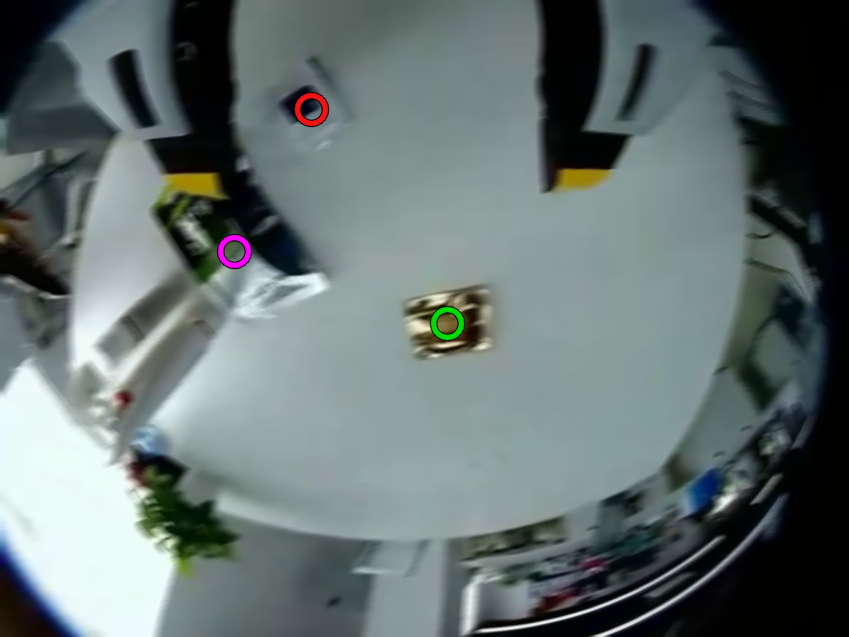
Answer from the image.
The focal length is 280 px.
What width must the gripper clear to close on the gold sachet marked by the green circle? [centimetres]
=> Looks like 6.4cm.
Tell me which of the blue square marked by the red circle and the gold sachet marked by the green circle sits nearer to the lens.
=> That's the blue square.
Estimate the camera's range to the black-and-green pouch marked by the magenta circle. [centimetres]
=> I'd say 19.6cm.
